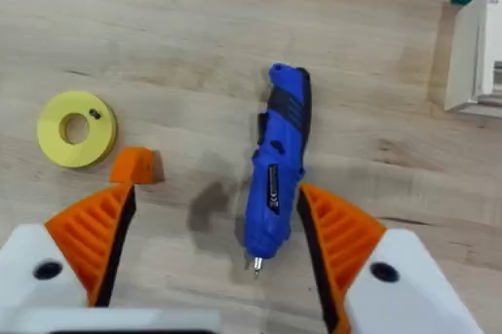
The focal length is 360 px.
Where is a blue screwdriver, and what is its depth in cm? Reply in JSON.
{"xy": [284, 122], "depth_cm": 36.5}
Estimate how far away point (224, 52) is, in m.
0.41
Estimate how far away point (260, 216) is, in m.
0.35
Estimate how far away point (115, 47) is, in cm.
42.6
